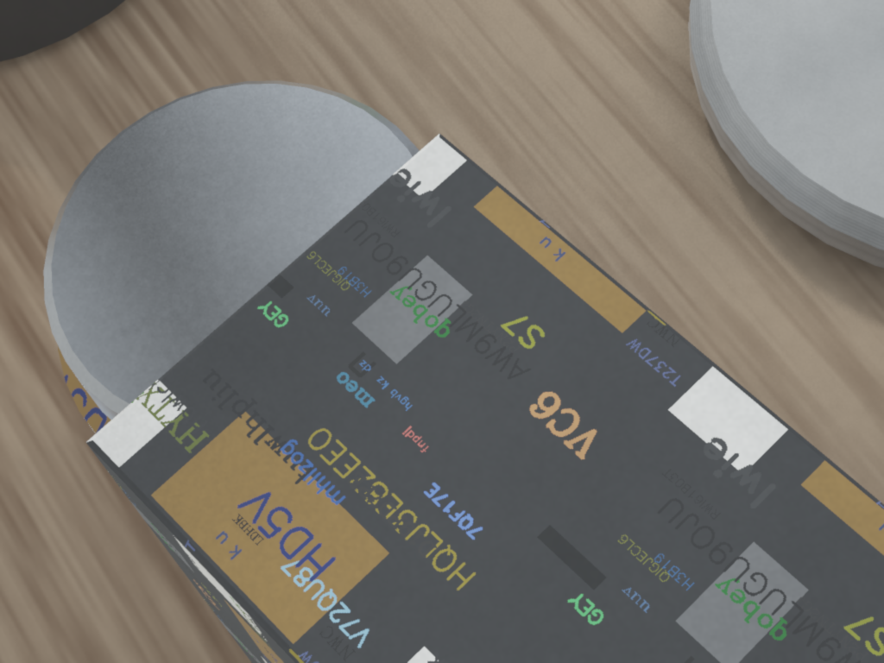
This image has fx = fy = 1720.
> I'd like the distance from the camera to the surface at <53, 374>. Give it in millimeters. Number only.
413
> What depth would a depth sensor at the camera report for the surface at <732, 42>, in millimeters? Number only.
414
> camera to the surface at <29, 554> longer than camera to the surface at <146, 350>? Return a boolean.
true
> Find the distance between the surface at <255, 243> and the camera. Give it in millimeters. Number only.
301
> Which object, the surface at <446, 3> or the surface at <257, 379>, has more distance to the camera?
surface at <446, 3>
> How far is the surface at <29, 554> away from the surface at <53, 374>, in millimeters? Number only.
45
